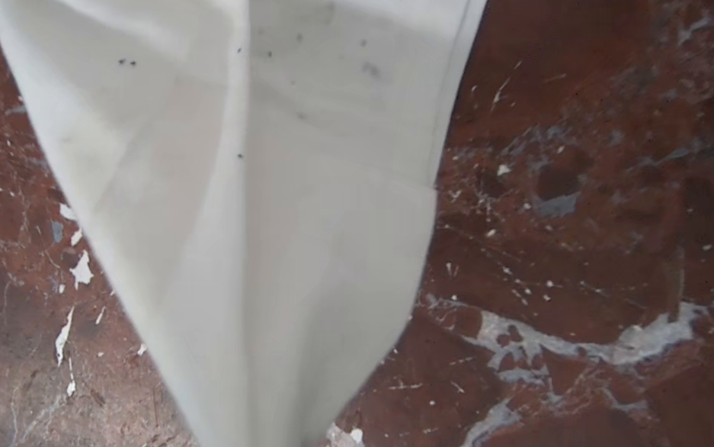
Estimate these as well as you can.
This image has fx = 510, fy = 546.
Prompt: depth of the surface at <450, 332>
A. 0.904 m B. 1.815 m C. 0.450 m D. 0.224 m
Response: D

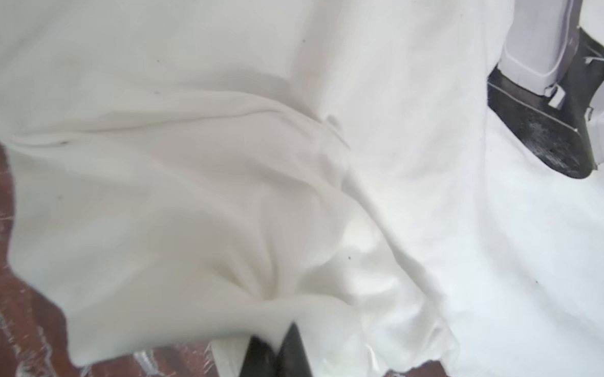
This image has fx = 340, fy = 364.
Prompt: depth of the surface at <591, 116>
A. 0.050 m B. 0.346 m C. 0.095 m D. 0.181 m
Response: D

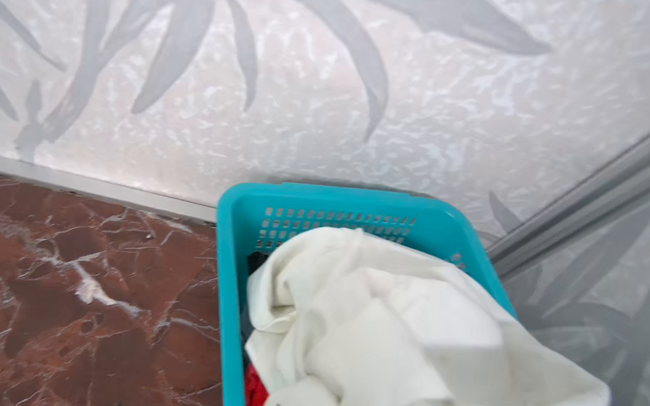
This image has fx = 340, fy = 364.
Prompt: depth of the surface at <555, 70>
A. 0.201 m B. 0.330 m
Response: B

